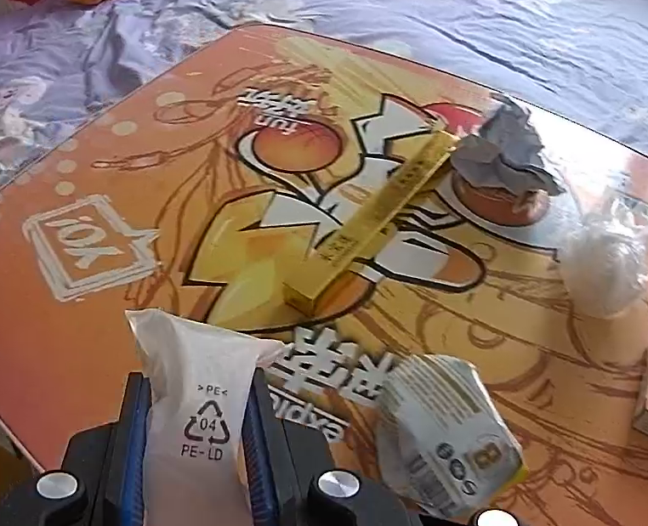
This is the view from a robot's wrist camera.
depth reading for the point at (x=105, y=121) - 14 inches
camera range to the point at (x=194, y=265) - 11 inches
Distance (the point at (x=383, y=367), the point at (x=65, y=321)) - 6 inches
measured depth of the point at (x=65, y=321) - 10 inches
